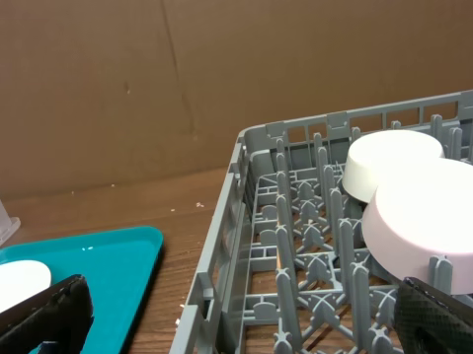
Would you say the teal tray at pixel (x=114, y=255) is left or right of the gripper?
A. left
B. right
A.
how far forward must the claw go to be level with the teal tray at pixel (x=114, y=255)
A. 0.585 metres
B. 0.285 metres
B.
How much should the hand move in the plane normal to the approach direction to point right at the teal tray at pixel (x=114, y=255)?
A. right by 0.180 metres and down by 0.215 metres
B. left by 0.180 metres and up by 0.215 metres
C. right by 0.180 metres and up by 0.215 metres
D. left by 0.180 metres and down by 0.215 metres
D.
